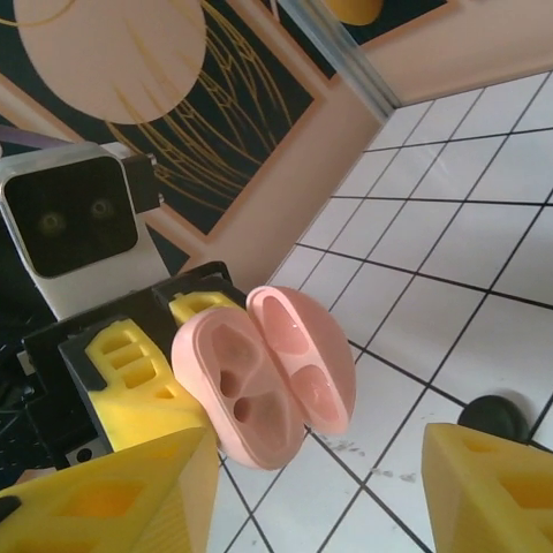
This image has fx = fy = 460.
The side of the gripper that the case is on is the left.
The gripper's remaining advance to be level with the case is 1 inch.
